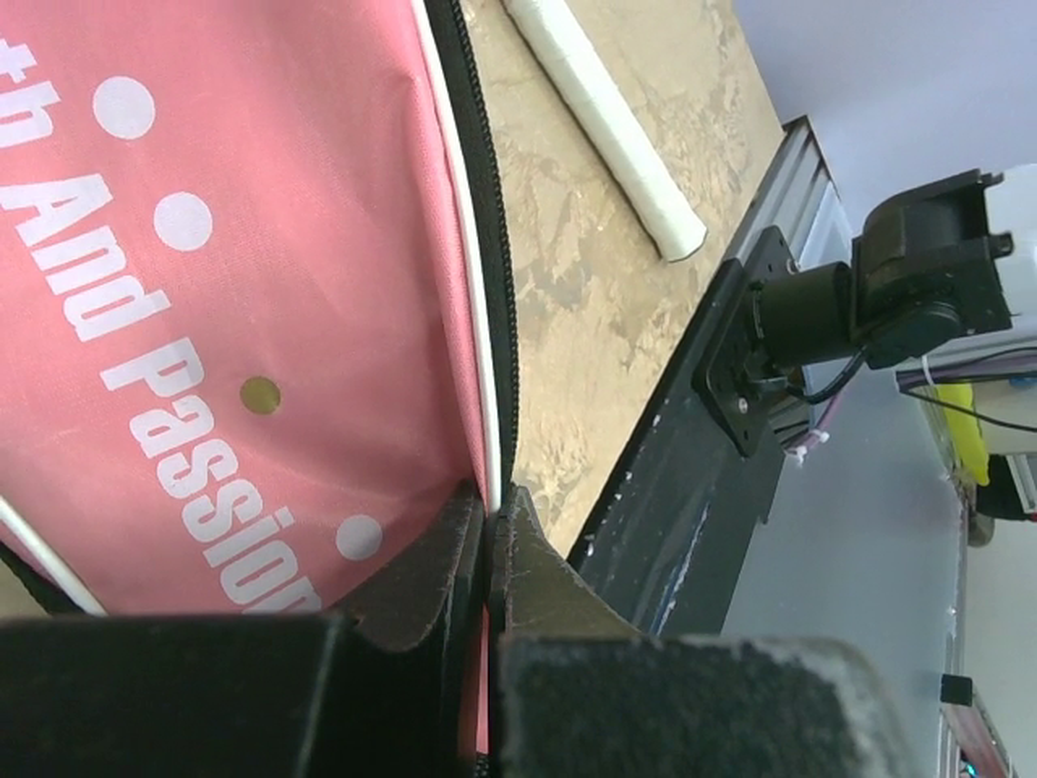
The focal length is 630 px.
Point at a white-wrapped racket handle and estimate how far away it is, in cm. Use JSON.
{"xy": [563, 49], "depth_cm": 30.9}
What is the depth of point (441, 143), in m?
0.120
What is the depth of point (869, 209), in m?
0.647
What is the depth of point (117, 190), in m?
0.125
